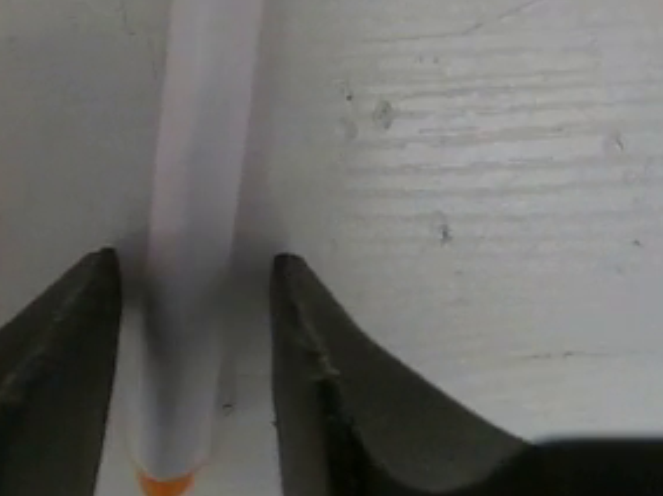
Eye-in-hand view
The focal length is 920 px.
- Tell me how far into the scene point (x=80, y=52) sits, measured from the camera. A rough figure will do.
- 13 centimetres
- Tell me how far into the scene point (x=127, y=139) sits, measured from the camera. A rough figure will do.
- 14 centimetres
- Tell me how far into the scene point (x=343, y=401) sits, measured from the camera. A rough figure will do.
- 9 centimetres
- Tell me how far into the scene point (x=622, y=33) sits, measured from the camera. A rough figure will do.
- 14 centimetres
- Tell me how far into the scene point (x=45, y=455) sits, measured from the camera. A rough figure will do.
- 9 centimetres
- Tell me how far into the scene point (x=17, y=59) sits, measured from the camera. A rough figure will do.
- 13 centimetres
